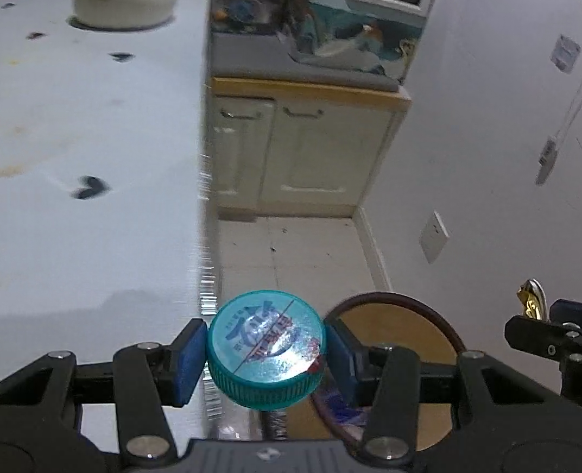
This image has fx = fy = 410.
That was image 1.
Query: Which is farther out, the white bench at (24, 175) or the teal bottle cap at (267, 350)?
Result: The white bench is the more distant one.
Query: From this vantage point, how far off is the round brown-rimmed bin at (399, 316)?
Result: 588 mm or so.
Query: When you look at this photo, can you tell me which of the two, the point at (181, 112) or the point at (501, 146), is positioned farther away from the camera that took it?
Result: The point at (501, 146), it's more distant.
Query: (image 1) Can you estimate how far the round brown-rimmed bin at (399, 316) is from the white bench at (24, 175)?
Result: Roughly 520 mm in a straight line.
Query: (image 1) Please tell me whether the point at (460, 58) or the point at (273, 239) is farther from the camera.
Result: The point at (273, 239) is more distant.
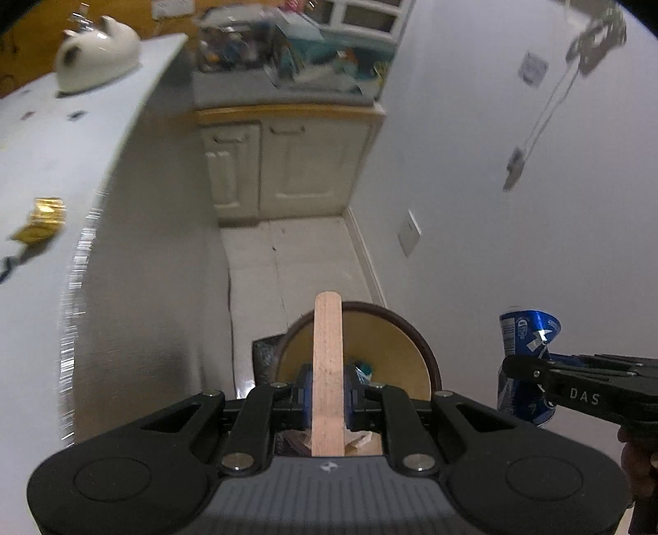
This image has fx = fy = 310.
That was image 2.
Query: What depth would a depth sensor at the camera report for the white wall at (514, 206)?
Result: I'd estimate 444 mm.
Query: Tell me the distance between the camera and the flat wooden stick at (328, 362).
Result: That's 135 mm.
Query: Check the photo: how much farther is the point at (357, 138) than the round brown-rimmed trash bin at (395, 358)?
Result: About 371 mm.
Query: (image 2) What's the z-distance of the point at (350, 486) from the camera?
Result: 53 mm, roughly.
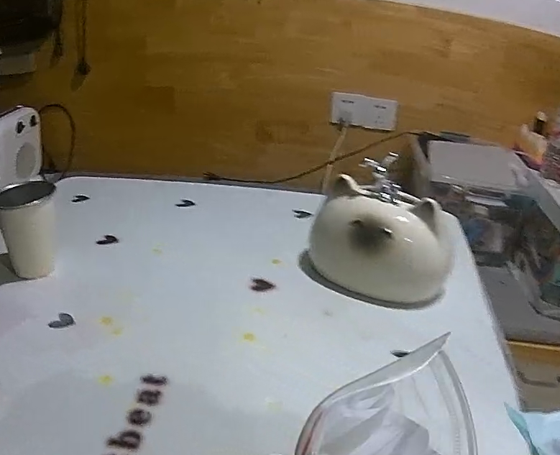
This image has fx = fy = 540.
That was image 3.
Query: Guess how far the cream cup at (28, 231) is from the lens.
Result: The camera is 585 mm from the cream cup at (28, 231).
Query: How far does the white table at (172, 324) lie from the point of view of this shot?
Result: Its depth is about 546 mm.
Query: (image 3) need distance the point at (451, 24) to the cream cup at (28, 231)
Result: I'd say 1139 mm.
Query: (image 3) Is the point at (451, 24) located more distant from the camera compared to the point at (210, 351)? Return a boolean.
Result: True
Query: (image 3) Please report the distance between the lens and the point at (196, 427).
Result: The camera is 416 mm from the point at (196, 427).
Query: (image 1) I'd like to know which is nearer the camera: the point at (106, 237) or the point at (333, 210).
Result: The point at (106, 237).
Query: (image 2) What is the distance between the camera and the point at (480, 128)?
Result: 470 mm.
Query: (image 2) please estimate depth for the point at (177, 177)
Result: Depth: 420 mm.
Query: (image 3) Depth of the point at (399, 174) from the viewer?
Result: The point at (399, 174) sits about 1440 mm away.
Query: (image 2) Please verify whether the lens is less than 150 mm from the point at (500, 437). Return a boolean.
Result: True
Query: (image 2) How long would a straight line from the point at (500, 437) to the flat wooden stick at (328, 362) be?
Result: About 84 mm, straight-line.
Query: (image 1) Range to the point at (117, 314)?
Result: 226 mm or so.
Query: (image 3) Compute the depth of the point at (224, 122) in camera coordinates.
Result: I'd say 1457 mm.
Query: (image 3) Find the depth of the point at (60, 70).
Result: The depth is 1439 mm.
